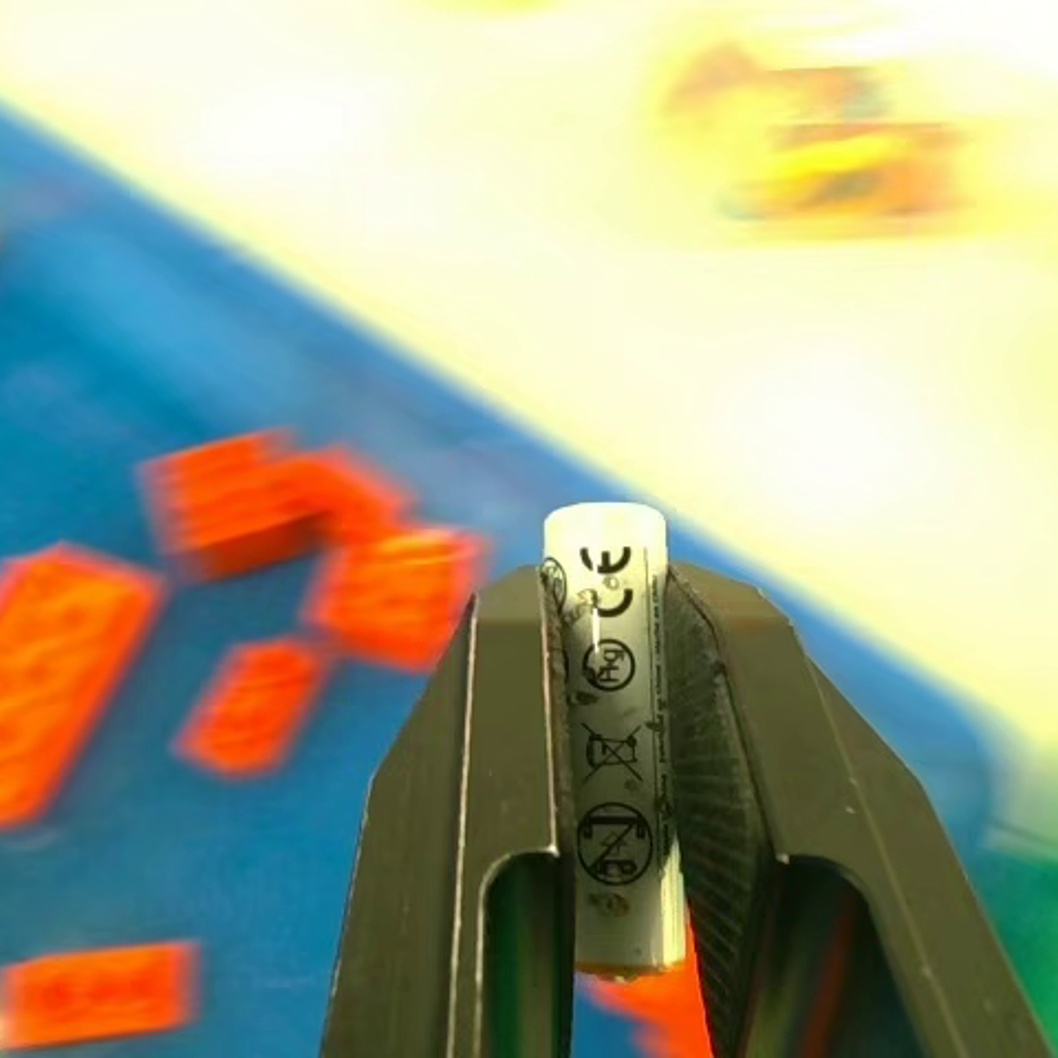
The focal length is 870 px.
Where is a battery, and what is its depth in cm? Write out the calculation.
Position in the image: (607, 549)
Edges: (602, 502), (625, 978)
Apparent span = sqrt((625 - 602)^2 + (978 - 502)^2) = 477 px
Real span ≈ 4.9 cm
Depth = focal length * real span / apparent span = 870 * 4.9 / 477 = 8.9 cm
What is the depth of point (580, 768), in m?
0.088
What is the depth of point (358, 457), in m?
0.257
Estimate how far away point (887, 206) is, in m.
0.370
